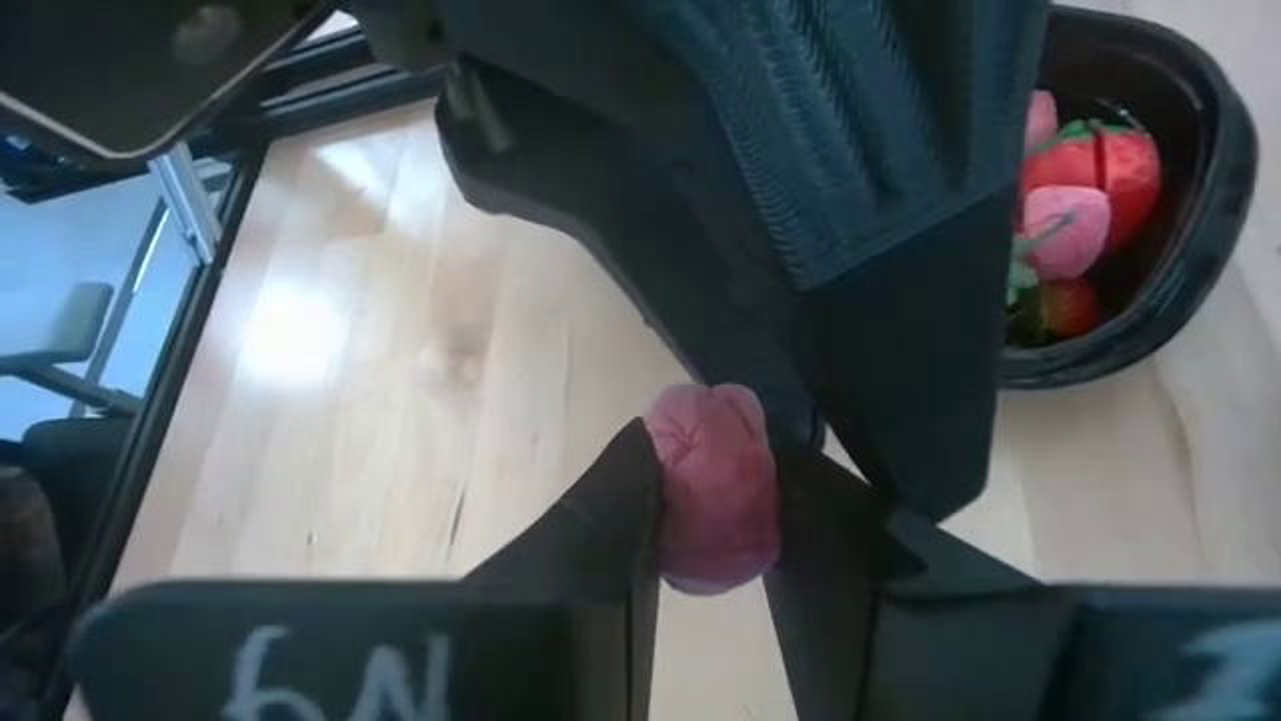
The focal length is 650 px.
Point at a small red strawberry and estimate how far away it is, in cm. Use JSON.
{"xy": [1069, 301], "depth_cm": 23.0}
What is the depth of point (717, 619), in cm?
24.6
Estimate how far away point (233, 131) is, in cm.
47.6
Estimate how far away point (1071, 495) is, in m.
0.224
